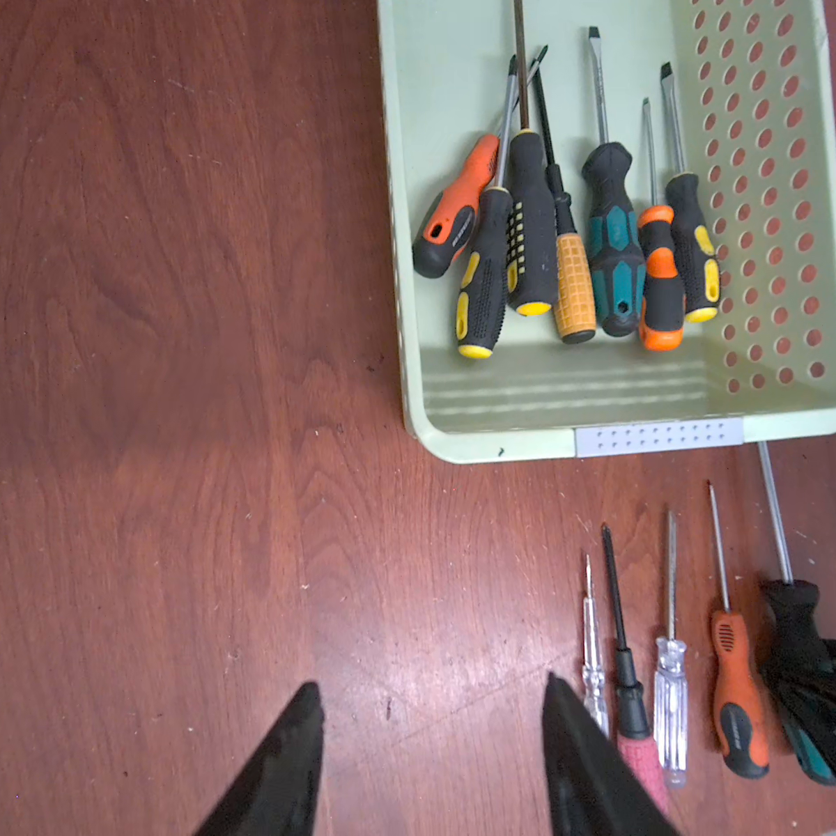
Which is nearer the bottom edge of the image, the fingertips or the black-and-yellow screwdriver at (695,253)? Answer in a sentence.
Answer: The fingertips are nearer the bottom of the image than the black-and-yellow screwdriver at (695,253).
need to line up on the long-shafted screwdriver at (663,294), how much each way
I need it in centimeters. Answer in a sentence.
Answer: Aiming the tool tip at the long-shafted screwdriver at (663,294) without moving forward requires 12.8 centimeters right and 2.9 centimeters up.
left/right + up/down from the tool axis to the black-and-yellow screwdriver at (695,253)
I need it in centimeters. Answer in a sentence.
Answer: To point right at the black-and-yellow screwdriver at (695,253), I need to shift 15.1 centimeters right and 4.7 centimeters up.
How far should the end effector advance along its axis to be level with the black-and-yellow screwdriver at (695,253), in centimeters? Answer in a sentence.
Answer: The black-and-yellow screwdriver at (695,253) lies ahead of the gripper tips, along the gripper axis, by 22.6 centimeters.
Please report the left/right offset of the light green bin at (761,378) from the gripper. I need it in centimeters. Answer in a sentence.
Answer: Measured left/right from the fingertips, the light green bin sits 18.0 centimeters right.
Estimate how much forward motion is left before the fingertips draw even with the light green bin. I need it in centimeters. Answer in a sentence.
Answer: The axial distance from the jaws to the light green bin is 18.1 centimeters.
